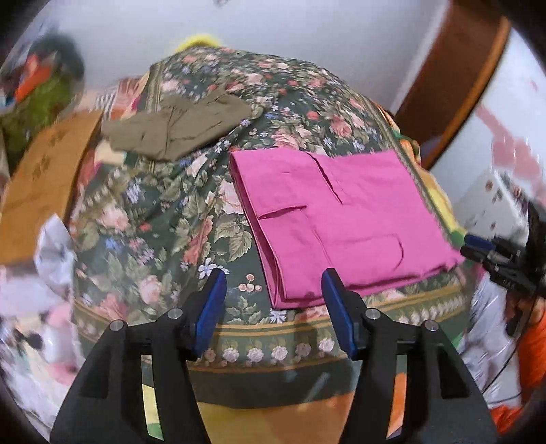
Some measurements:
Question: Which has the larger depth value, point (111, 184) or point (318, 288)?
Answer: point (111, 184)

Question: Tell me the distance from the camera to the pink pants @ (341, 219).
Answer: about 21.2 cm

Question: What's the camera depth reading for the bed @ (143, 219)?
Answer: about 27.9 cm

